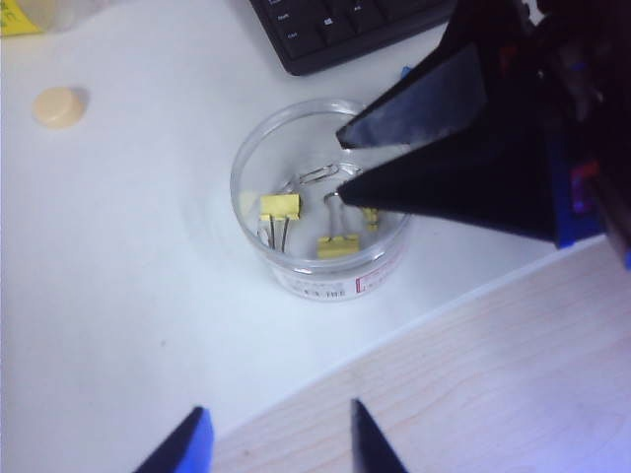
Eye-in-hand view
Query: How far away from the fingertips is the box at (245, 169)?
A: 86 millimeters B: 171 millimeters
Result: B
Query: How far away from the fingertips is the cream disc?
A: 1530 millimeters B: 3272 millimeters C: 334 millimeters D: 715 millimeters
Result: C
